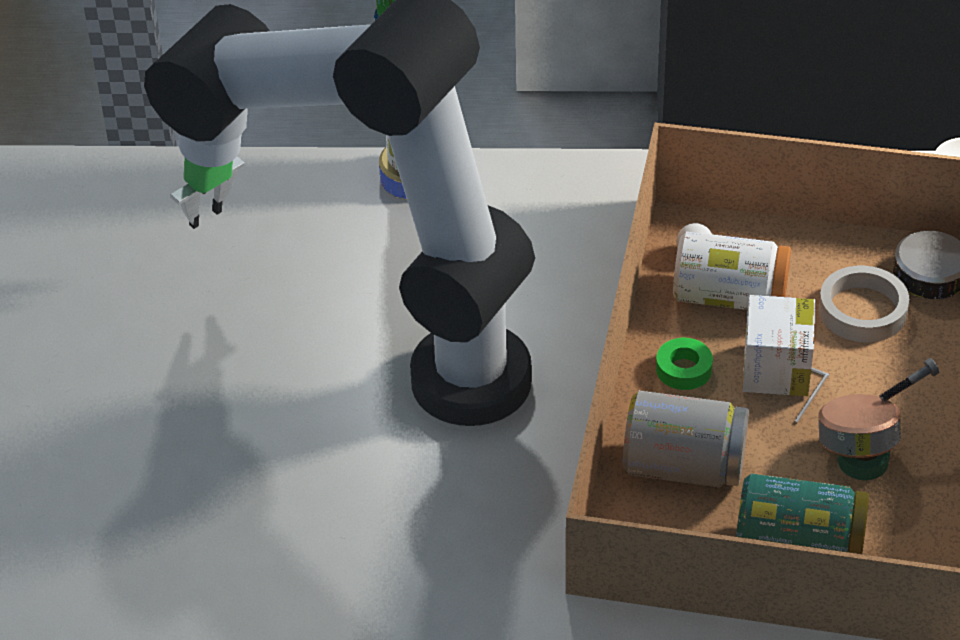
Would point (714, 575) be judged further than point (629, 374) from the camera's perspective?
No

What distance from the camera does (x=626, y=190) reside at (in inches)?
108.10

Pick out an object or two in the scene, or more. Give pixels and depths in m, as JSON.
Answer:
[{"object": "jar", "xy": [802, 513], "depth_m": 2.281}]

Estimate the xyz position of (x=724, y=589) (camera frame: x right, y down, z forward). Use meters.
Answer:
(0.241, 0.266, 2.266)

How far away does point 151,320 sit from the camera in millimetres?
2609

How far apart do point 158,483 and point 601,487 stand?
0.469 m

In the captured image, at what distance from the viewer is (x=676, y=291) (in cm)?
256.7

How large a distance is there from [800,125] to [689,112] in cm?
19.6

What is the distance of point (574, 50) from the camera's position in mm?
4233

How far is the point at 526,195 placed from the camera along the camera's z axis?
2743 mm

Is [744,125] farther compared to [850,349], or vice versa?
[744,125]

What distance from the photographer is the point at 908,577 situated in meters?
2.198

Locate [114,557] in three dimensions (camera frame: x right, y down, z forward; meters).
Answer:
(-0.377, 0.245, 2.367)

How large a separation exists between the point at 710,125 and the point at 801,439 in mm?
1631

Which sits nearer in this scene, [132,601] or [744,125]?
[132,601]

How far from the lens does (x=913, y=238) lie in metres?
2.621

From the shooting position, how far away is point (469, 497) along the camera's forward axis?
2414 millimetres

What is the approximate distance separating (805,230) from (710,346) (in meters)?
0.224
